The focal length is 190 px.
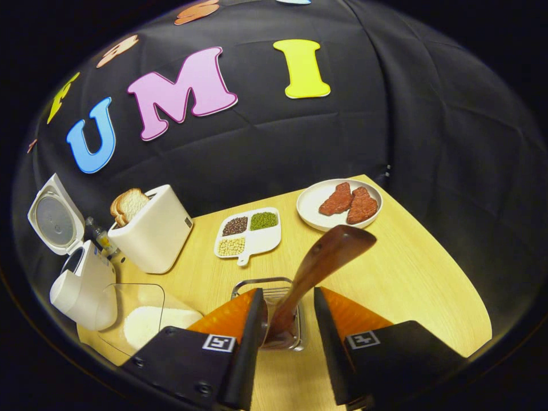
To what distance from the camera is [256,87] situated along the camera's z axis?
0.460 m

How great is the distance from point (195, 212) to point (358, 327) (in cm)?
68.6

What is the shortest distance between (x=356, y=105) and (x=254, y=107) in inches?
14.27

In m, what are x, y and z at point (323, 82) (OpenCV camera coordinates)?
(0.156, -0.472, 0.468)

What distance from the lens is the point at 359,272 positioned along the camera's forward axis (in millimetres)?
255

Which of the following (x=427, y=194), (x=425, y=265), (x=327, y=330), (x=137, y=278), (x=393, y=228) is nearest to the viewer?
(x=327, y=330)

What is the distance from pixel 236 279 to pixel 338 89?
698 mm

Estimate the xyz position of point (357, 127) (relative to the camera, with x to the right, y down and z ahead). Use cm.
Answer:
(30.2, -33.1, 56.8)

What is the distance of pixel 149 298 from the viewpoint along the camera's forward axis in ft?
0.888

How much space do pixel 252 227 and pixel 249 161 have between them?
280mm

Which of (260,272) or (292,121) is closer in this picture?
(260,272)

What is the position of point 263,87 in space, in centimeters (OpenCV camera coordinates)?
(-4.0, -42.2, 46.3)

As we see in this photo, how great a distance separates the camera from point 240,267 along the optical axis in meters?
0.339

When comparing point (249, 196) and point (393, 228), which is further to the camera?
point (249, 196)

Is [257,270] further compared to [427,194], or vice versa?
[427,194]

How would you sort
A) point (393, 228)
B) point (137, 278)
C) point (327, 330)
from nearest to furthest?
1. point (327, 330)
2. point (393, 228)
3. point (137, 278)

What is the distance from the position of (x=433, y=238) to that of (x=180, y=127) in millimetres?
746

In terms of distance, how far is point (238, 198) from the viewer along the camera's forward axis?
2.152 ft

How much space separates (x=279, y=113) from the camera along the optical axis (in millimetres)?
517

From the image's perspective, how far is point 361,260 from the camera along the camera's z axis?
0.274 meters

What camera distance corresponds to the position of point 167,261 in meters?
0.369

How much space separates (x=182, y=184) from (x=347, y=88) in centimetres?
70.2

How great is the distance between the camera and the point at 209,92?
44.7 centimetres
